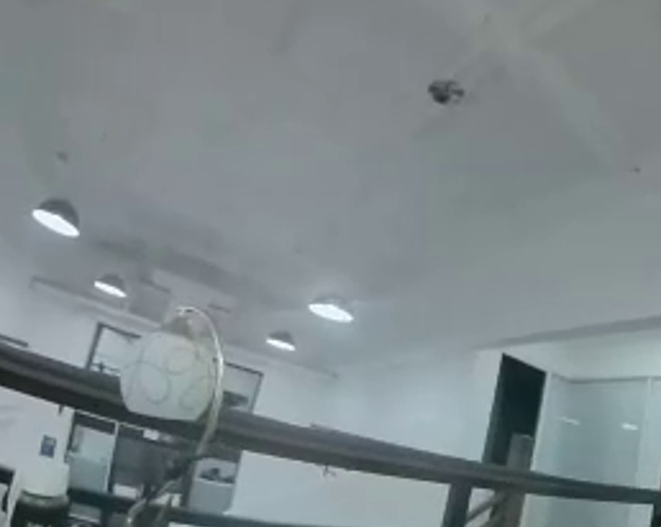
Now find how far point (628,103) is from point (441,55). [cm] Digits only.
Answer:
134.9
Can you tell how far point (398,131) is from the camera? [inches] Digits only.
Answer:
132.2
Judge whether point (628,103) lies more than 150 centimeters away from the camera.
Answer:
yep
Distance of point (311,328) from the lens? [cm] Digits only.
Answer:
635.1
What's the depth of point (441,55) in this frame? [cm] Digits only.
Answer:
265.2
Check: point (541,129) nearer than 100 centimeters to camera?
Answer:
nope
